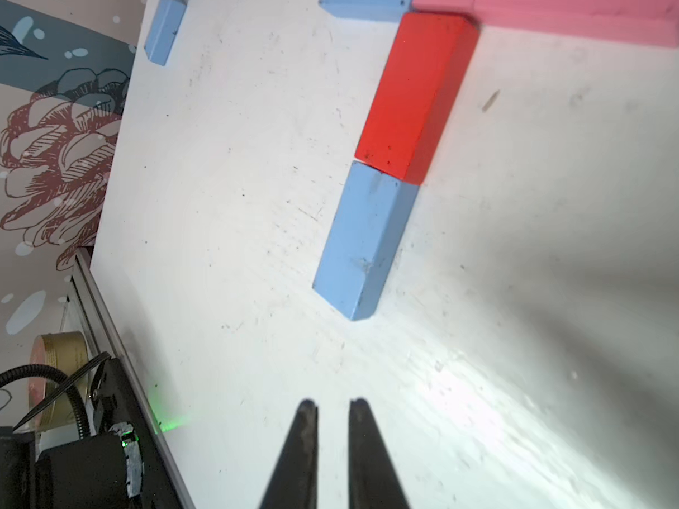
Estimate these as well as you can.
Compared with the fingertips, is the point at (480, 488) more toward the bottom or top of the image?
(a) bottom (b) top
(a)
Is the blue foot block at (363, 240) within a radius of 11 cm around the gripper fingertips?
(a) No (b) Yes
(b)
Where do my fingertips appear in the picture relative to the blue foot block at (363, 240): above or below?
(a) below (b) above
(a)
